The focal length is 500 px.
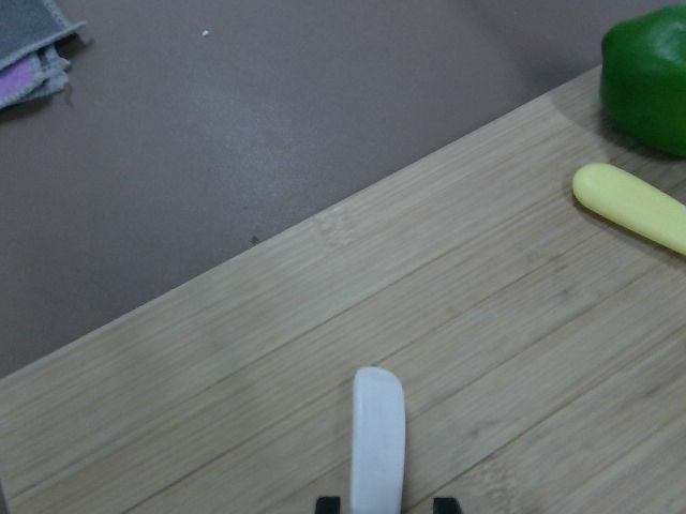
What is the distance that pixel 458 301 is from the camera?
0.185 m

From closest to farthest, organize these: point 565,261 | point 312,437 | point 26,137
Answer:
point 312,437 → point 565,261 → point 26,137

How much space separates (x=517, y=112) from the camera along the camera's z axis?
217 mm

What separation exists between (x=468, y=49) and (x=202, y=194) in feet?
0.494

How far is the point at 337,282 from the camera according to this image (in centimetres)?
18.9

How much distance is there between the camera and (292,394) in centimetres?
17.4

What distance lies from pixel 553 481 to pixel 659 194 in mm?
114

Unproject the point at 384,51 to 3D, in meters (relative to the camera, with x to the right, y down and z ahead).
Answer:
(0.020, -0.103, 0.251)

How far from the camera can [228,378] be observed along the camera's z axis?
6.93 inches

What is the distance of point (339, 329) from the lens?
0.182 metres

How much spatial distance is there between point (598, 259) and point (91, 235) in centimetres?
20.9

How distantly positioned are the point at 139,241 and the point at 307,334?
0.088 meters

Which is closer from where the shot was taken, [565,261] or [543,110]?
[565,261]

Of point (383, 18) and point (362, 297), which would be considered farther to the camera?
point (383, 18)

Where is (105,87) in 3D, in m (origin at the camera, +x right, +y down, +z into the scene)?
(-0.118, -0.083, 0.245)

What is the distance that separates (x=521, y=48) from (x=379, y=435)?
0.202 metres

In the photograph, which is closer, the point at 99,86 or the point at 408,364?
the point at 408,364

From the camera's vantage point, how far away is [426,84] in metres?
0.243

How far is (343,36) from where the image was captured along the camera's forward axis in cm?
25.5

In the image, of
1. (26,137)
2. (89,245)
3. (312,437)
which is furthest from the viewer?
(26,137)

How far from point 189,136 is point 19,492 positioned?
155 mm

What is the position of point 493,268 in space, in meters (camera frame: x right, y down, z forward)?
(0.057, 0.005, 0.190)

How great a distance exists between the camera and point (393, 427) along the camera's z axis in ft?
0.521
